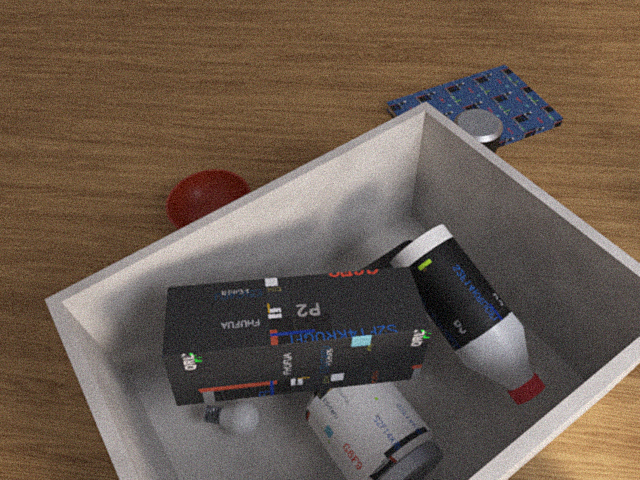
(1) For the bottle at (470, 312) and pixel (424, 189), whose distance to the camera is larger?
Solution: pixel (424, 189)
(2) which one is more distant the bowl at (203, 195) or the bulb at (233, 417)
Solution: bowl
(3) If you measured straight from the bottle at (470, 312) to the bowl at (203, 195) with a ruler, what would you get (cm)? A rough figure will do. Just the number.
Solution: 39
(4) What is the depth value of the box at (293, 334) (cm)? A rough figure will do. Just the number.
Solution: 40
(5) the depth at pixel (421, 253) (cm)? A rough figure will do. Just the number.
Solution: 47
